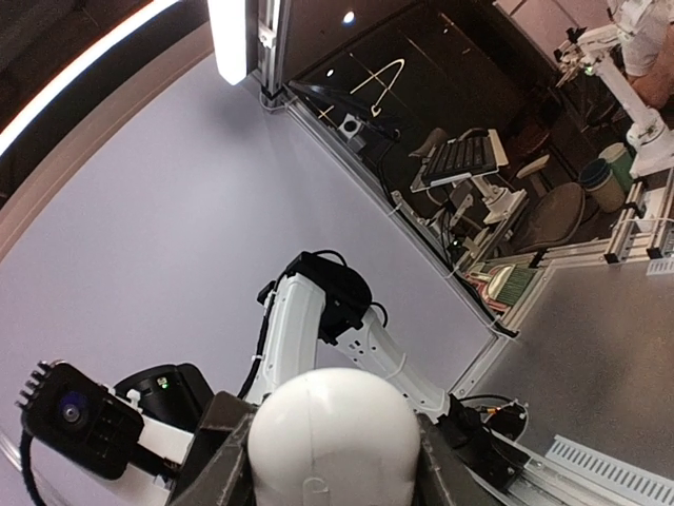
- Which is closer: the spot at pixel (275, 427), the spot at pixel (492, 208)? Use a full sentence.
- Of the two, the spot at pixel (275, 427) and the spot at pixel (492, 208), the one nearest the camera is the spot at pixel (275, 427).
- So which is further, the spot at pixel (248, 102) or the spot at pixel (169, 20)? Use a full sentence.
- Of the spot at pixel (248, 102) and the spot at pixel (169, 20), the one farther from the camera is the spot at pixel (169, 20).
- Q: distance between the spot at pixel (506, 210) and the spot at pixel (275, 427)? (in inches) Round it. Use a full sentence.
- The real-world distance between the spot at pixel (506, 210) and the spot at pixel (275, 427) is approximately 52 inches.
